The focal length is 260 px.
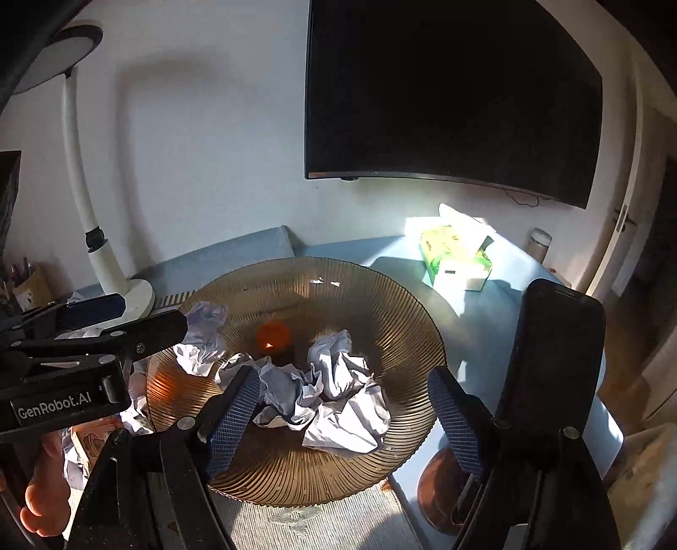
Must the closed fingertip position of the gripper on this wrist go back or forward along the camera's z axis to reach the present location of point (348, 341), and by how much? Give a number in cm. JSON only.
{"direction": "forward", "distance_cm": 11.7}

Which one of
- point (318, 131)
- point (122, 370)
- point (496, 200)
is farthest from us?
point (496, 200)

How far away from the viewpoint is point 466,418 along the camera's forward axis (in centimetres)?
7.6

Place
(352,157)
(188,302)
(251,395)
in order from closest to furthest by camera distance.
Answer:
(251,395), (188,302), (352,157)

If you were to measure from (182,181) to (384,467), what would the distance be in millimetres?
465

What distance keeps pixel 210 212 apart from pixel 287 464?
401 millimetres

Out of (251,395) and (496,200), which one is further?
(496,200)

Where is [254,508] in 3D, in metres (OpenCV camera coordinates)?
(-0.075, 0.180, 0.161)

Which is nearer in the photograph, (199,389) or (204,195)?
(199,389)

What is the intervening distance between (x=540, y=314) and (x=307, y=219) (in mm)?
422

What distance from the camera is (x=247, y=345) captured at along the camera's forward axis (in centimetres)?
29.5

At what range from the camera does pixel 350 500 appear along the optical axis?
0.17m

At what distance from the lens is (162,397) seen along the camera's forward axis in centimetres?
18.0

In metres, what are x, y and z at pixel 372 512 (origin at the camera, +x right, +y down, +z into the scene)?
(0.026, 0.180, 0.166)

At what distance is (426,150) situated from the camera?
0.34m

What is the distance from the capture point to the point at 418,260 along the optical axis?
48.3 cm

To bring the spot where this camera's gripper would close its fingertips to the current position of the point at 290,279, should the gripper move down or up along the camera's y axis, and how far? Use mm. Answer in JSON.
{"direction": "up", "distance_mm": 61}

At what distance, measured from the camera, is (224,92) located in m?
0.27

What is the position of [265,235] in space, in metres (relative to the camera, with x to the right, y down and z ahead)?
(-0.138, -0.117, 0.448)

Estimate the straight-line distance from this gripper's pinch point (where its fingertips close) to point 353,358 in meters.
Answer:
0.11

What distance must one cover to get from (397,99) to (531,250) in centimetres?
66.7

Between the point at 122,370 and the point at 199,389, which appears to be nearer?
the point at 122,370

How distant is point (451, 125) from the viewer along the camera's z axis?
317 millimetres

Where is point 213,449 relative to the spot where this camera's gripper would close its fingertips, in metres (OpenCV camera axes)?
(-0.042, 0.011, -0.064)

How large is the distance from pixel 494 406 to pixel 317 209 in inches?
16.72

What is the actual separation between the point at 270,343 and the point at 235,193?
0.27 metres

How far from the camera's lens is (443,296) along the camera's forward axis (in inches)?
15.76
